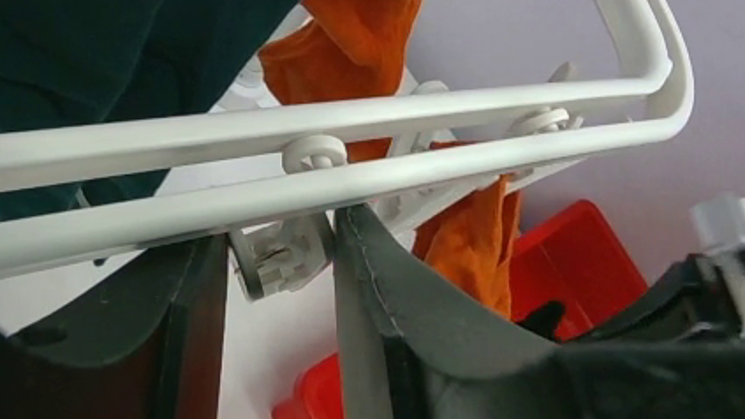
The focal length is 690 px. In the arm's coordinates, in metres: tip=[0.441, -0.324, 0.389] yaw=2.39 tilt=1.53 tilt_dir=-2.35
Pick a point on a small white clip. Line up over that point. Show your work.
Small white clip: pixel (282, 259)
Going straight down, the gripper lands at: (279, 207)
Gap right in the image ≈ 0.000 m
Gap up in the image ≈ -0.014 m
Image right, in the arm's axes = (cos(yaw), sin(yaw)) = (cos(2.39), sin(2.39)) = (-0.731, 0.683)
Image up, in the arm's axes = (-sin(yaw), cos(yaw)) = (-0.683, -0.731)
Move = gap right × image right + gap up × image up = 0.000 × (-0.731, 0.683) + (-0.014) × (-0.683, -0.731) = (0.010, 0.010) m
Target = tip + move = (0.441, -0.324) + (0.010, 0.010) = (0.451, -0.314) m
Distance to move = √(0.010² + 0.010²) = 0.014 m
Lined up already (within 0.02 m)? 0.014 < 0.02, so yes
